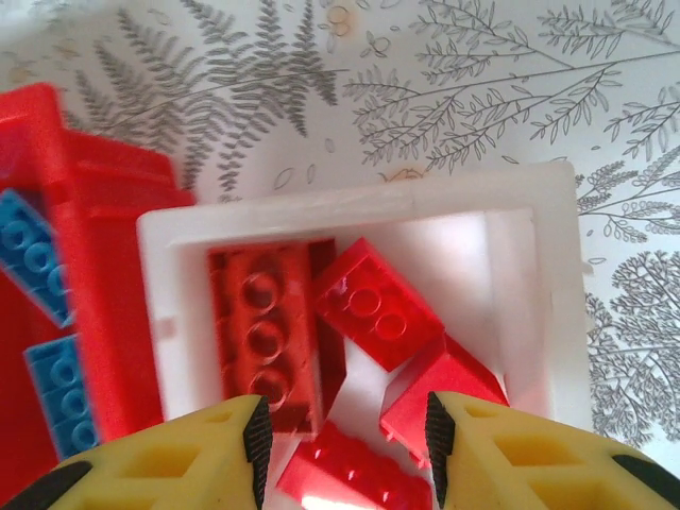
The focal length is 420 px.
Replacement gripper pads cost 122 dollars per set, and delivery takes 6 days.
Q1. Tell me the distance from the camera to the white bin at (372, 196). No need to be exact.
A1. 11 cm

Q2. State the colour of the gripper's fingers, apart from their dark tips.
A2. yellow

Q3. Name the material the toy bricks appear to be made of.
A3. plastic

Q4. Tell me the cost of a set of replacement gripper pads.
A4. A set of replacement gripper pads costs 122 dollars.

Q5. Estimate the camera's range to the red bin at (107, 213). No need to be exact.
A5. 14 cm

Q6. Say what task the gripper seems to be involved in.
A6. sorting toy bricks by colour

